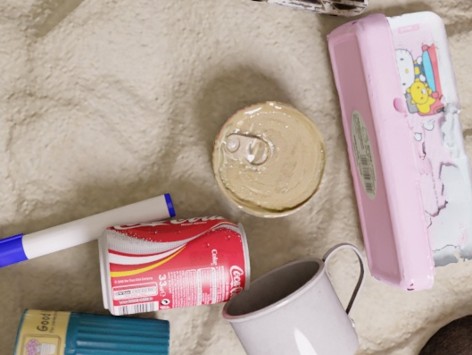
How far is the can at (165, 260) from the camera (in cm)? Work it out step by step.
Edge pixels: (100, 273), (248, 254)
Physical size ≈ 11.0 cm
Size in the image = sqrt((248 - 100)^2 + (273 - 254)^2) = 149 px
Focal length ≈ 820 px
Depth = focal length * physical size / size in the image = 820 * 11.0 / 149 = 60.5 cm
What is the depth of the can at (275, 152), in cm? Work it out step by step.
Edge pixels: (269, 101), (269, 217)
Physical size ≈ 8.8 cm
Size in the image = 217 - 101 = 116 px
Depth = focal length * physical size / size in the image = 820 * 8.8 / 116 = 62.2 cm
